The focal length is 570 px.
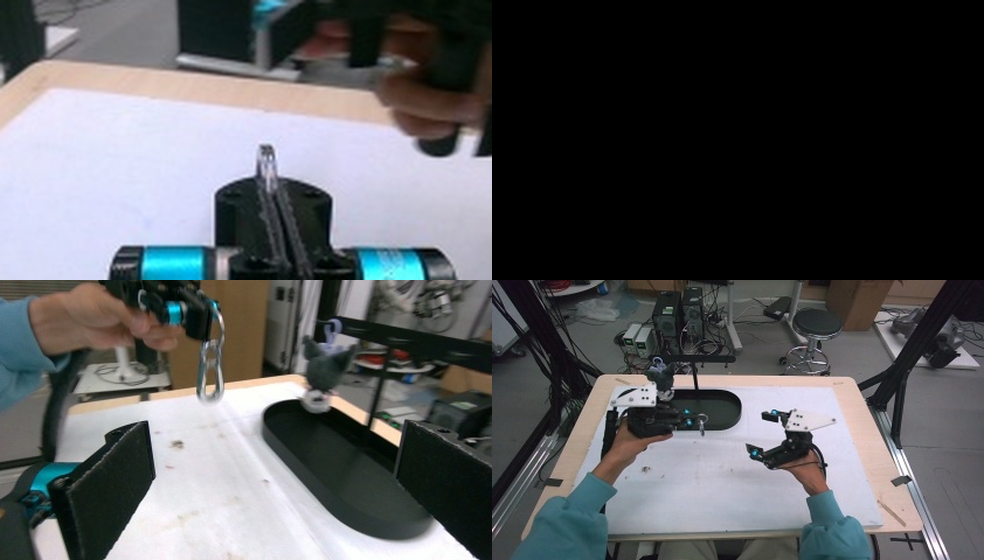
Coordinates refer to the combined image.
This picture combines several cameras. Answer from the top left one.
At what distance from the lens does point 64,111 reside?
0.602 meters

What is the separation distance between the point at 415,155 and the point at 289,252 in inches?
18.77

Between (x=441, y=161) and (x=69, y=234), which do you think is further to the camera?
(x=441, y=161)

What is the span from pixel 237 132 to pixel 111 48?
80.82 inches

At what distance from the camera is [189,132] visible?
0.568 m

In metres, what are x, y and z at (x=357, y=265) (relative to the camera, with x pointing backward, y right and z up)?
(-0.085, 0.017, -0.019)

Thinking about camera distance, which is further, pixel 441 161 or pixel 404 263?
pixel 441 161

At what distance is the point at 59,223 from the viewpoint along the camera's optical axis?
0.437 metres

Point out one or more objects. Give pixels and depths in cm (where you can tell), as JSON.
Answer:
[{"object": "thin metal ring", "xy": [265, 166]}, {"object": "white desk", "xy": [90, 200], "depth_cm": 46.5}]

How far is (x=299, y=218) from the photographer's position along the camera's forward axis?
9.7 centimetres

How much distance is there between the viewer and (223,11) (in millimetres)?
2202

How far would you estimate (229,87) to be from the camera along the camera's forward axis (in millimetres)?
681

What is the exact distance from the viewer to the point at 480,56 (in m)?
0.286

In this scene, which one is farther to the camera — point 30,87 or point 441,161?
point 30,87

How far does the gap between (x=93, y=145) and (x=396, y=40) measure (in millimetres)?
330

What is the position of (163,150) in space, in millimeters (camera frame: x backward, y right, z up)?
(-537, -79, -11)

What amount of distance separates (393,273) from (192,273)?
0.099 feet

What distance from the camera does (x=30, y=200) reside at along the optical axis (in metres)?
0.463
